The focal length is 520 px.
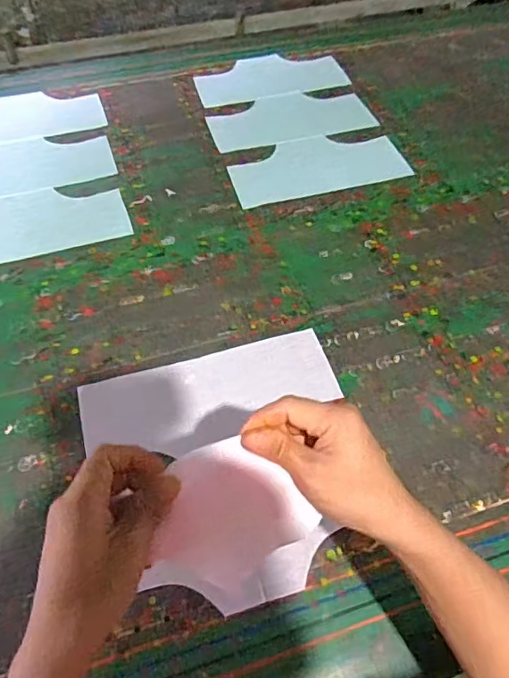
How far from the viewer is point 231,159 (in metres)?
0.935

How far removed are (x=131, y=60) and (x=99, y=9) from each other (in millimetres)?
633

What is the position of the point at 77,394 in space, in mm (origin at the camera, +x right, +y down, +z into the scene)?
(-221, 70, 653)

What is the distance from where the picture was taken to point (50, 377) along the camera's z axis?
0.676 meters

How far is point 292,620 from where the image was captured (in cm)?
52.1

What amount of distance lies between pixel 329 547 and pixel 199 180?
626 millimetres

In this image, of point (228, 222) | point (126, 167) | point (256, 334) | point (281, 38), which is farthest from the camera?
point (281, 38)

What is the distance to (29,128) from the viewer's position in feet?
3.207

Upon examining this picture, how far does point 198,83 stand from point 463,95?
1.780ft

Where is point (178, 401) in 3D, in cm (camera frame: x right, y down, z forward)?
(-9.4, 7.7, 64.5)

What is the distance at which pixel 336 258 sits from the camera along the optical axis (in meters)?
0.793

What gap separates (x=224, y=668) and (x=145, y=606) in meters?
0.096

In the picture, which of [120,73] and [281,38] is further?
[281,38]

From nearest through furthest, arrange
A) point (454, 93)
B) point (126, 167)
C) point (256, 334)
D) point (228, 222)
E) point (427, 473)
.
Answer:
point (427, 473) < point (256, 334) < point (228, 222) < point (126, 167) < point (454, 93)

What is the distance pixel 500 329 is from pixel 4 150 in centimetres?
88.0

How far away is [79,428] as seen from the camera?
638 mm

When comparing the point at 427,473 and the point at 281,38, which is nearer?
the point at 427,473

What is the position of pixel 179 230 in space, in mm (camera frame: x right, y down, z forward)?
(-117, -171, 826)

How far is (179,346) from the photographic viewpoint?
0.705 metres

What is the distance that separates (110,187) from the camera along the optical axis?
2.939ft

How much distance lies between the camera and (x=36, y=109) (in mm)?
1011

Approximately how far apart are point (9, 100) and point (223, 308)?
0.675 metres

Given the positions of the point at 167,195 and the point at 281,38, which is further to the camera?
the point at 281,38
